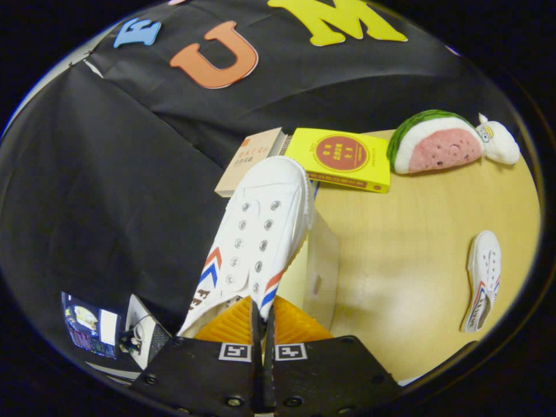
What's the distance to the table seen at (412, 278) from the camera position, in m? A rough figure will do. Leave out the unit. 0.26
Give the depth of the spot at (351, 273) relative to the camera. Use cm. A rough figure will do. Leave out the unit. 34
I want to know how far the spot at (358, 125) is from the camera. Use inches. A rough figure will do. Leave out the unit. 22
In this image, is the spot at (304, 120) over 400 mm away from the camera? Yes.
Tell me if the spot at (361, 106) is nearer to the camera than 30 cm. No.
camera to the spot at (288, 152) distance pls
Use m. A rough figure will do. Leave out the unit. 0.46
